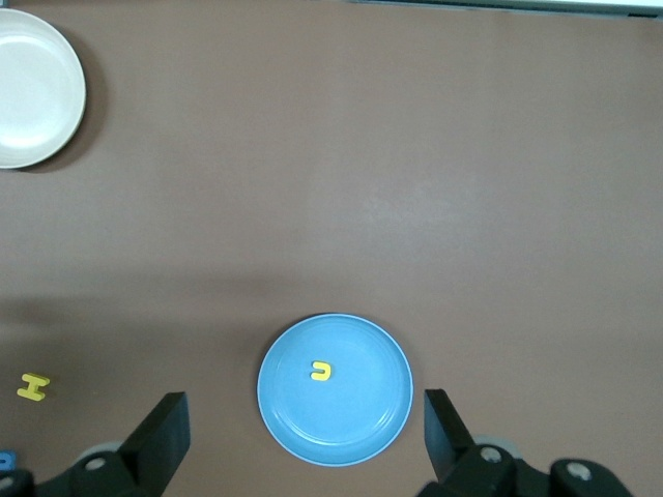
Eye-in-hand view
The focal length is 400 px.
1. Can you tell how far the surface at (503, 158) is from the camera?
The surface at (503, 158) is at a depth of 53.0 centimeters.
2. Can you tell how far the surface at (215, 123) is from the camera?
The surface at (215, 123) is at a depth of 52.7 centimeters.
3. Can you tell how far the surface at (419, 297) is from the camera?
The surface at (419, 297) is at a depth of 53.2 centimeters.
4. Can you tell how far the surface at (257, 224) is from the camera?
The surface at (257, 224) is at a depth of 52.9 centimeters.
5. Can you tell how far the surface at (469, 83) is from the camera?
The surface at (469, 83) is at a depth of 52.9 centimeters.
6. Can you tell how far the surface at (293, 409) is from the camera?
The surface at (293, 409) is at a depth of 52.6 centimeters.
